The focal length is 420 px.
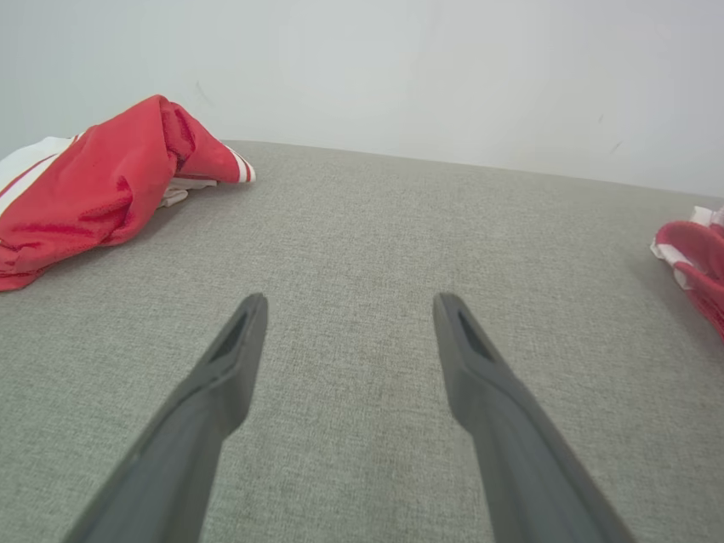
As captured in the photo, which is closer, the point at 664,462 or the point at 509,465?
the point at 509,465

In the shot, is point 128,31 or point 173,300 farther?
point 128,31

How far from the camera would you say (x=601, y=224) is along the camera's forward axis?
34.1cm

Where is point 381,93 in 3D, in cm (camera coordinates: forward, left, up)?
(58.7, -2.6, 24.8)

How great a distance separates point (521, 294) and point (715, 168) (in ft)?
1.765

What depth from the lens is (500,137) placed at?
60.1 centimetres

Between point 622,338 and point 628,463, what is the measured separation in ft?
0.253

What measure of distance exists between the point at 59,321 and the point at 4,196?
4.08 inches

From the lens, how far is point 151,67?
0.600 m

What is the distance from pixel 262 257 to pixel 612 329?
0.219 meters

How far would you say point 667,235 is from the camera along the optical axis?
0.281m

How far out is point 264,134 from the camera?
63.2 centimetres

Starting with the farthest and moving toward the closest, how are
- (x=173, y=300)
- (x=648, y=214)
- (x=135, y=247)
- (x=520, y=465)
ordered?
(x=648, y=214), (x=135, y=247), (x=173, y=300), (x=520, y=465)

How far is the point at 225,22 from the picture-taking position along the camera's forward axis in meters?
0.563

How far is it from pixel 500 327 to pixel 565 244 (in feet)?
0.372

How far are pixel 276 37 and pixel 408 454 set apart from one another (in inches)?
22.51

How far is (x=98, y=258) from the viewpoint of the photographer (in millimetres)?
276

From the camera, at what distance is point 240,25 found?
0.563 metres

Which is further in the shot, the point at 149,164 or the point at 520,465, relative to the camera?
the point at 149,164

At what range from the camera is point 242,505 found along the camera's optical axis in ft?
0.521

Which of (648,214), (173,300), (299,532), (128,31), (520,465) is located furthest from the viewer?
(128,31)

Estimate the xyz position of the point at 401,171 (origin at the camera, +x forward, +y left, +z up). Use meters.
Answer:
(0.421, -0.038, 0.100)

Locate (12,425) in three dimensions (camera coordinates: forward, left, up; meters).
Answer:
(0.179, 0.166, -0.073)
